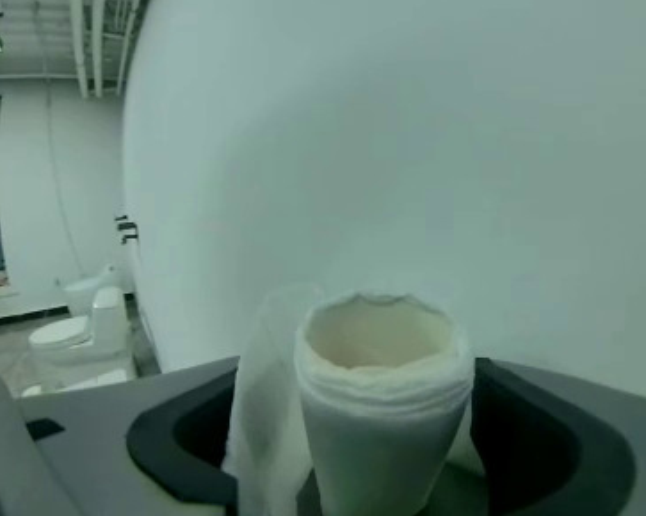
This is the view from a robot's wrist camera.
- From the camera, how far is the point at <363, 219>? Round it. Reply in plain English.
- The camera sees the point at <363, 219> at a depth of 0.13 meters.
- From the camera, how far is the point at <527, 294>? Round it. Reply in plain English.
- The camera sees the point at <527, 294> at a depth of 0.08 meters.
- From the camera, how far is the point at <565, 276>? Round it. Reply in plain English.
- The camera sees the point at <565, 276> at a depth of 0.07 meters.
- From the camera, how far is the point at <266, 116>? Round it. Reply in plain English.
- The camera sees the point at <266, 116> at a depth of 0.18 meters.
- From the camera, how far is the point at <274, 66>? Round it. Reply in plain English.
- The camera sees the point at <274, 66> at a depth of 0.16 meters.
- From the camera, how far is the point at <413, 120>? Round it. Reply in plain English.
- The camera sees the point at <413, 120> at a depth of 0.10 meters.
